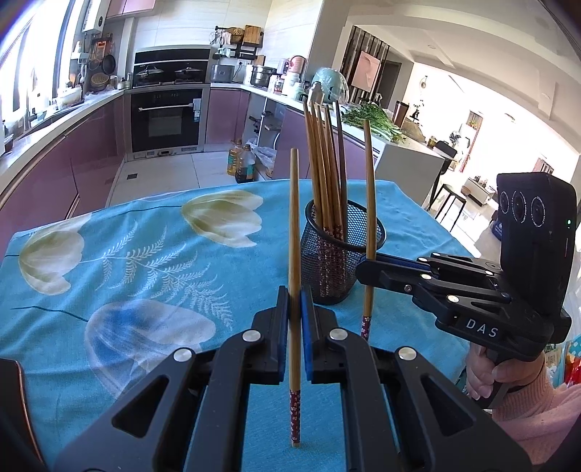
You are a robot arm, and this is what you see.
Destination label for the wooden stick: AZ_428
Q1. Compared with point [476, 317], is the floor seen at [212, 172] closer to the camera?
A1. No

Q2. Judge whether point [258, 355] lies more than 0.04 m away from the camera.
A2. Yes

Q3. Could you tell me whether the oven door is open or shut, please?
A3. It is shut.

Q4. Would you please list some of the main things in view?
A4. There are wooden sticks, a black mesh holder, a black gripper, a person's hand, an oven and purple cabinets.

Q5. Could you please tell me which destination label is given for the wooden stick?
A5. AZ_428

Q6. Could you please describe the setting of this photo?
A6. It is a bright kitchen, seen across a table with a blue leaf-patterned covering.

